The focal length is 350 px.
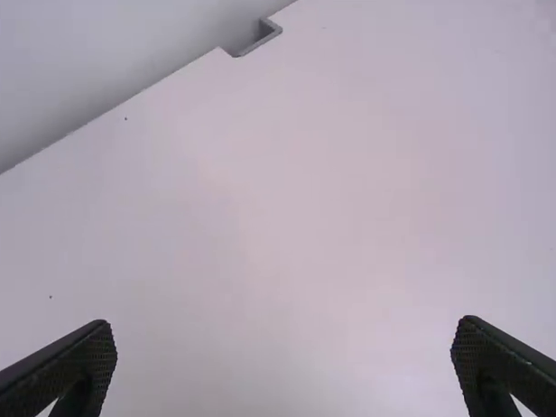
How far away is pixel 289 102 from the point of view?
1.069ft

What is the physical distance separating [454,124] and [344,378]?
0.23 m

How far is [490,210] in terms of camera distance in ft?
0.86

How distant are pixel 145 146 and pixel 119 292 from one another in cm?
13.0

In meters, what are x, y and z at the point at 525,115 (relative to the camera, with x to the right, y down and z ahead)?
(0.218, -0.082, 0.305)

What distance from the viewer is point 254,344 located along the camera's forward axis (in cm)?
22.6

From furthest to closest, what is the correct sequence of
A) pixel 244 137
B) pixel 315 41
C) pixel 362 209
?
pixel 315 41
pixel 244 137
pixel 362 209

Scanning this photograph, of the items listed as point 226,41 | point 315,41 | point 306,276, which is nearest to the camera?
point 306,276

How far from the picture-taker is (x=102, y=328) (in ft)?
0.29

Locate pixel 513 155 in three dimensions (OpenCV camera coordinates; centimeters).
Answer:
(19.4, -4.4, 28.5)

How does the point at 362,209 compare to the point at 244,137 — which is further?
the point at 244,137

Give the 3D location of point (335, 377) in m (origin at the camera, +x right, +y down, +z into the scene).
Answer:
(0.035, 0.104, 0.214)

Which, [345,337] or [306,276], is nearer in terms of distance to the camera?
[345,337]

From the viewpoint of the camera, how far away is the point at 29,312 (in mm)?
243

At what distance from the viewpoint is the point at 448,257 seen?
0.25 meters

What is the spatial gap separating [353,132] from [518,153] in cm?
13.6

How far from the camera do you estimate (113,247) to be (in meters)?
0.26

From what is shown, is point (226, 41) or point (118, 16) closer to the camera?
point (118, 16)

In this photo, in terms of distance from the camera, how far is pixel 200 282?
9.72 inches

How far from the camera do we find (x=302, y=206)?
0.893 ft

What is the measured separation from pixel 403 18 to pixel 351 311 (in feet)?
1.06

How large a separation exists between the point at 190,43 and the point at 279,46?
9.4 centimetres

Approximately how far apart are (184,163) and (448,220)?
0.21 m
